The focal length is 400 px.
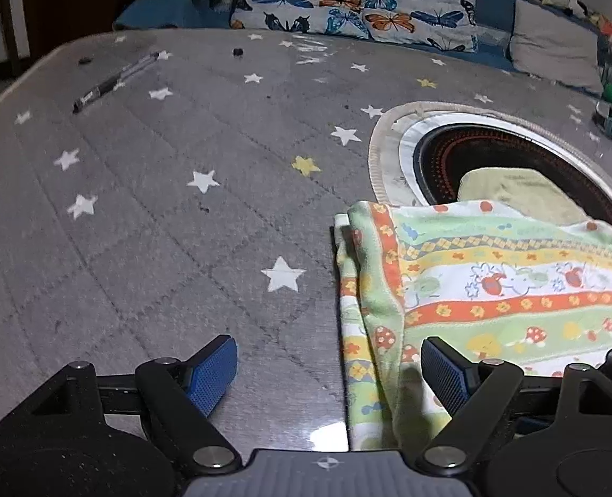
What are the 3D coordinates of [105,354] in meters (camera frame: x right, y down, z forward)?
(-0.099, 0.052, 0.173)

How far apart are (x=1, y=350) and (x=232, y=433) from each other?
136 millimetres

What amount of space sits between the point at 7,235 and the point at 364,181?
0.26 meters

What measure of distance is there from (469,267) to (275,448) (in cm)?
13.7

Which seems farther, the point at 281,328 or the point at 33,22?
the point at 33,22

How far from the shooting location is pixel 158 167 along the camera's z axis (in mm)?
275

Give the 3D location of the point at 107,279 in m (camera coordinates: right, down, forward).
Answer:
(-0.112, 0.017, 0.204)

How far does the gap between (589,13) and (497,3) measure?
2.567 feet

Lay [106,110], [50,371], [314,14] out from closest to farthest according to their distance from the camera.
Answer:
[50,371]
[106,110]
[314,14]

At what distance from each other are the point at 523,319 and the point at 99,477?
0.656 ft

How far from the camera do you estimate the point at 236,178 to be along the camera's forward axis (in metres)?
0.27

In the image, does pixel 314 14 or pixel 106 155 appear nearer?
pixel 106 155

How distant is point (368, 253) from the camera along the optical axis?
0.21 meters

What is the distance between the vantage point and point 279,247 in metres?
0.23

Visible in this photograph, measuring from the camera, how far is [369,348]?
0.606 feet

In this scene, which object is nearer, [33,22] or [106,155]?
[106,155]

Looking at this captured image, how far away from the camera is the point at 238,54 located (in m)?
0.44

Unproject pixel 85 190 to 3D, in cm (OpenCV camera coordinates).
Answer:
(-15.8, -4.1, 25.1)

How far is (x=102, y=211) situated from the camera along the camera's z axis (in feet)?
0.78

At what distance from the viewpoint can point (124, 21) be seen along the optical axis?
1.07m

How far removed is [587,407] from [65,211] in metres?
0.29

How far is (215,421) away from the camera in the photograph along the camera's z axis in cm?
15.9

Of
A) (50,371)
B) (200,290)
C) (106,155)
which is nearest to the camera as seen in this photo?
(50,371)
